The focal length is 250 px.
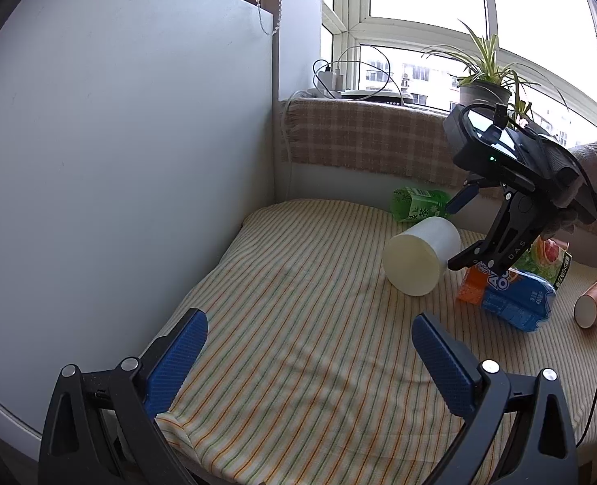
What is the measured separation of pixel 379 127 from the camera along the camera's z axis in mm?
400

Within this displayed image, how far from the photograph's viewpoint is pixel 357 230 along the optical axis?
0.38m

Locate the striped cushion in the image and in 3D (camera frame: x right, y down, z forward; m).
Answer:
(306, 334), at (0.007, 0.084, 0.220)

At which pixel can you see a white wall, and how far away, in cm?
[124, 168], 19.6 cm

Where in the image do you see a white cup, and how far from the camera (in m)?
(421, 255), 0.233 m

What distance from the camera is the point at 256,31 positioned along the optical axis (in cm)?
31.6

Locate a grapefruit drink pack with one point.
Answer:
[547, 257]

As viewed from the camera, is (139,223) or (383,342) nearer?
(383,342)

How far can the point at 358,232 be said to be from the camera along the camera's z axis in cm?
37.2

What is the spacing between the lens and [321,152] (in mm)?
464

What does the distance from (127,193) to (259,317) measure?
18.5 cm

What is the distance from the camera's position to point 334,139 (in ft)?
1.45

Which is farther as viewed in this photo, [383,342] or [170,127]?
[170,127]

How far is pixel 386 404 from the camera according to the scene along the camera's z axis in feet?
0.51

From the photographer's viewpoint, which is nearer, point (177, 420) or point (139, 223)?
point (177, 420)

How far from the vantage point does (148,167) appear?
0.742 feet

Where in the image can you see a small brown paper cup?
[595,298]

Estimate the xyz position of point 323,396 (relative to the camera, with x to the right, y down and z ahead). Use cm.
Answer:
(1.9, 11.9, 16.5)

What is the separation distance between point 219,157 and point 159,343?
12.51 inches

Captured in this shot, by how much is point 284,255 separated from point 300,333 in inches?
4.70

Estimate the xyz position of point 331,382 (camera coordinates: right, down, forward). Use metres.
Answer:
(0.026, 0.112, 0.176)

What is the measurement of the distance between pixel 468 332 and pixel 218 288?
0.909ft
